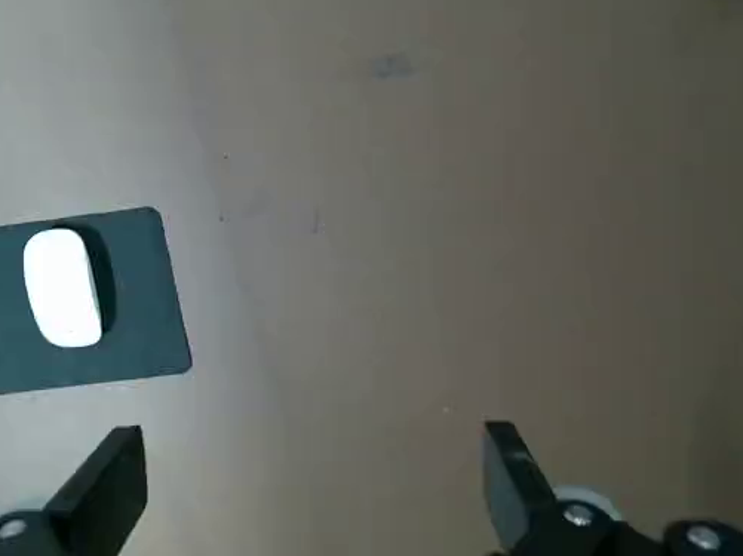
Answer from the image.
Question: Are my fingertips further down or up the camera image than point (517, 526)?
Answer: Up.

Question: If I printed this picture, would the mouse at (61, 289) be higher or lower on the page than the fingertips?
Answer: Higher.

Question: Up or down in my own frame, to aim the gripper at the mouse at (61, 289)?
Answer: Down.

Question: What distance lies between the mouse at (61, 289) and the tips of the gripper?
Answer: Approximately 44 cm.

